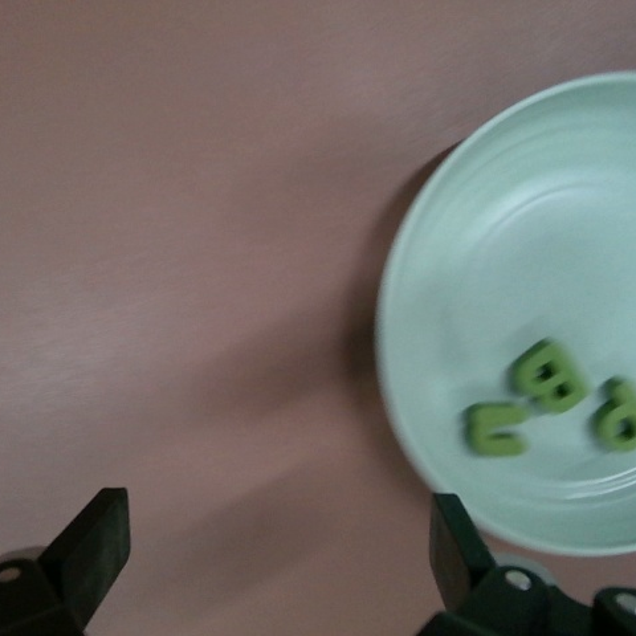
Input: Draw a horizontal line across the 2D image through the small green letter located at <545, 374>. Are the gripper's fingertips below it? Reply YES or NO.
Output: YES
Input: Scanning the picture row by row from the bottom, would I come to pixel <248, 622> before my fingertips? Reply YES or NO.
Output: YES
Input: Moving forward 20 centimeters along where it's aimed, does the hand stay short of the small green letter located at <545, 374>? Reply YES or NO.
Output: NO
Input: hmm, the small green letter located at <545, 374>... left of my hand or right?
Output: right
